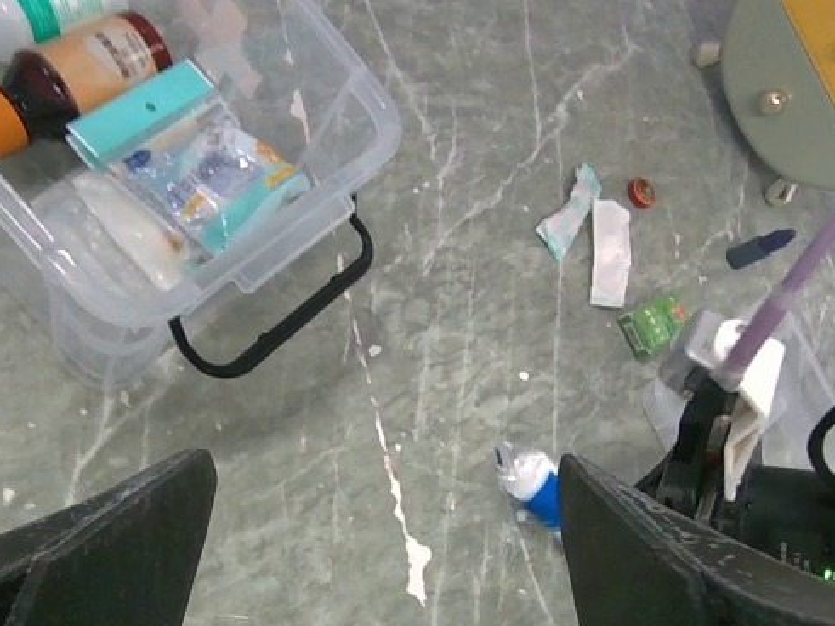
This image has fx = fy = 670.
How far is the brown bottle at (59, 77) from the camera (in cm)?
30.1
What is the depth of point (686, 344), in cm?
29.7
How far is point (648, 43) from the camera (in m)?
0.625
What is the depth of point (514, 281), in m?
0.472
